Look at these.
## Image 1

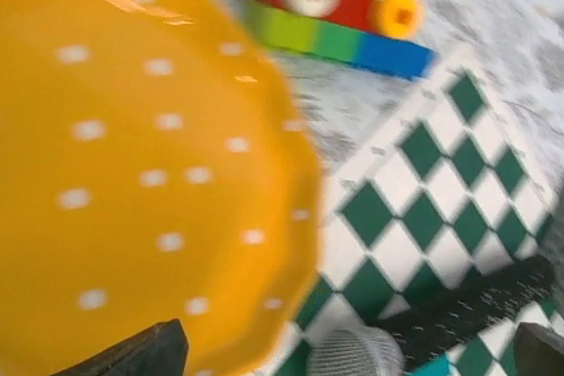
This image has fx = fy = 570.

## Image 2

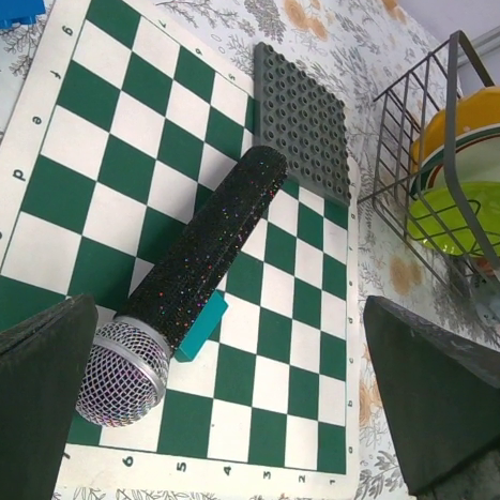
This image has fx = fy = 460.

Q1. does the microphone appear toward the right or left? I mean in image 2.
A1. left

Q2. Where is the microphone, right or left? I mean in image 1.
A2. right

